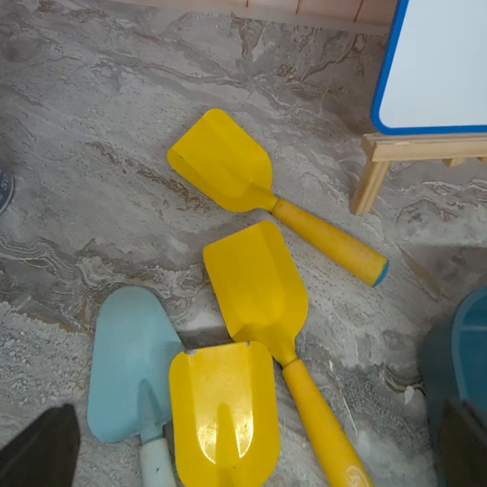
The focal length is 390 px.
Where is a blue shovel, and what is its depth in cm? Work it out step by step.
Position in the image: (137, 343)
Edge pixels: (87, 412), (171, 410)
Span in pixels = √((171 − 87)² + (412 − 410)²) = 84 px
Actual span ≈ 5.3 cm
Distance = focal length × actual span / span in pixels = 390 × 5.3 / 84 = 24.6 cm
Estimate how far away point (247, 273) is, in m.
0.29
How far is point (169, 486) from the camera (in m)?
0.23
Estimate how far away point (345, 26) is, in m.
0.46
